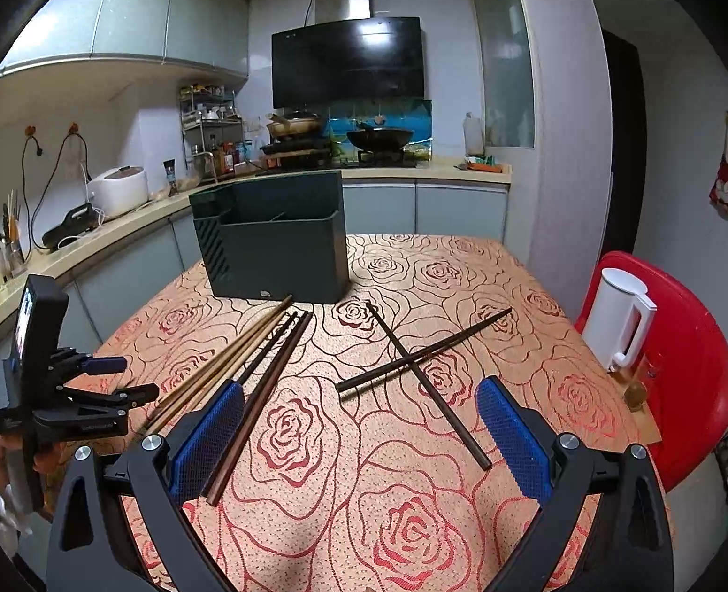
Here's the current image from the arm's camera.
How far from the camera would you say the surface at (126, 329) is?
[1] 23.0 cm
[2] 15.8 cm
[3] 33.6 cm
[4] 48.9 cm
[3]
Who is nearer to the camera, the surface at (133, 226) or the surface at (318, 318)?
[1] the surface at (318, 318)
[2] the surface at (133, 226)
[1]
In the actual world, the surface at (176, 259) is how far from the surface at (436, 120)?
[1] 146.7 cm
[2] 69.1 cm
[1]
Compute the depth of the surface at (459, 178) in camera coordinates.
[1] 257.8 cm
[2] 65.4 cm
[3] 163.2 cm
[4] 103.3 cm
[4]
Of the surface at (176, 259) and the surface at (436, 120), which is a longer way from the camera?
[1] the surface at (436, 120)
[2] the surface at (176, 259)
[1]
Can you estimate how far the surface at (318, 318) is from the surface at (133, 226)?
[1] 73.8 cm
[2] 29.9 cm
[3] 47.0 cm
[1]
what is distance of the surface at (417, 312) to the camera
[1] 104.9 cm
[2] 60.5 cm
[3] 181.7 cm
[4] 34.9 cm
[4]
